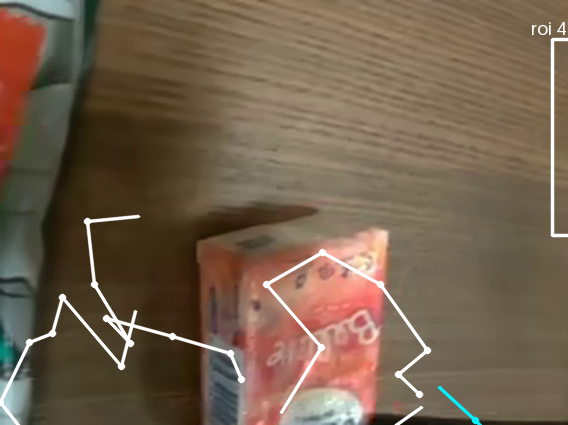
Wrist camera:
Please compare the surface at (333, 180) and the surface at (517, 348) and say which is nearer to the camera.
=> That would be the surface at (333, 180).
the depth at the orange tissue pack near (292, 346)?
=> 197mm, roughly.
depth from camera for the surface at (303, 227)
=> About 215mm.
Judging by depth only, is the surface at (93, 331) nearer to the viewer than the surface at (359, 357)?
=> Yes
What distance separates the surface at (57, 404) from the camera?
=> Maybe 182mm.
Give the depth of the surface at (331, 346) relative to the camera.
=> Approximately 207mm.
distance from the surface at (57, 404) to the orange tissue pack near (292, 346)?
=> Straight line: 67mm.
